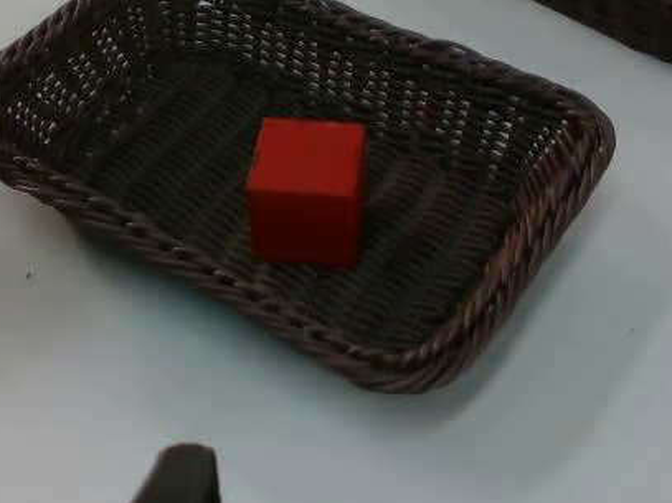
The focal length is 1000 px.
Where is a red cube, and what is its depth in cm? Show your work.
Location: (306, 175)
Edge pixels: (300, 262), (310, 120)
Apparent size = √((310 − 300)² + (262 − 120)²) = 142 px
True size ≈ 6.8 cm
Distance = focal length × true size / apparent size = 1000 × 6.8 / 142 = 47.9 cm
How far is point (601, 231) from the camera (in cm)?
50.8
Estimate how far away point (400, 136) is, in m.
0.537
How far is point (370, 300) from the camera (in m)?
0.470
